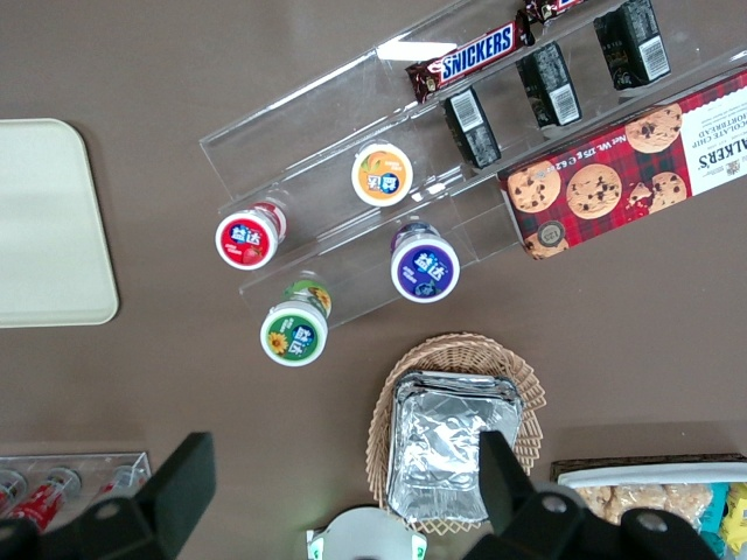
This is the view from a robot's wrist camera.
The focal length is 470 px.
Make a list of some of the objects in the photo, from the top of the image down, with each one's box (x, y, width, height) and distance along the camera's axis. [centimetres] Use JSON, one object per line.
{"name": "clear acrylic rack", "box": [201, 0, 545, 328], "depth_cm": 54.6}
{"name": "clear plastic bin", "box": [201, 0, 421, 201], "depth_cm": 53.0}
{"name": "chocolate bar", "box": [406, 15, 127, 88], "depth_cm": 43.8}
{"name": "chocolate bar", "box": [517, 42, 64, 85], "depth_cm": 40.0}
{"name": "chocolate bar", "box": [444, 88, 57, 81], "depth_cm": 40.8}
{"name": "clear plastic bin", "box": [240, 196, 237, 133], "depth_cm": 54.9}
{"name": "wicker basket", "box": [366, 334, 180, 200], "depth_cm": 61.2}
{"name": "silver foil package", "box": [386, 372, 137, 151], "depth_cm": 56.3}
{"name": "white electronic device", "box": [307, 506, 120, 54], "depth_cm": 64.6}

